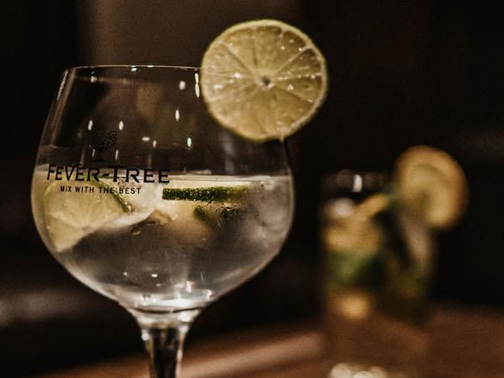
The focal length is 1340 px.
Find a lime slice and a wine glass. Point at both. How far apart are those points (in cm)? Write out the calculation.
Lime slice: at (263, 79), depth ≈ 55.2 cm
Wine glass: at (158, 257), depth ≈ 53.3 cm
Gap across the image ≈ 8.4 cm
Depth gap = 55.2 - 53.3 = 1.9 cm
Total distance = √(gap across the image² + depth gap²) = √(8.4² + 1.9²) = 8.6 cm
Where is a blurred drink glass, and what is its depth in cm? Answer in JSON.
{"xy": [374, 292], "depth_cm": 77.4}
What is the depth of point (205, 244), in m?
0.54
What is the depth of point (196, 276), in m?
0.55
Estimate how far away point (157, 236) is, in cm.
52.9
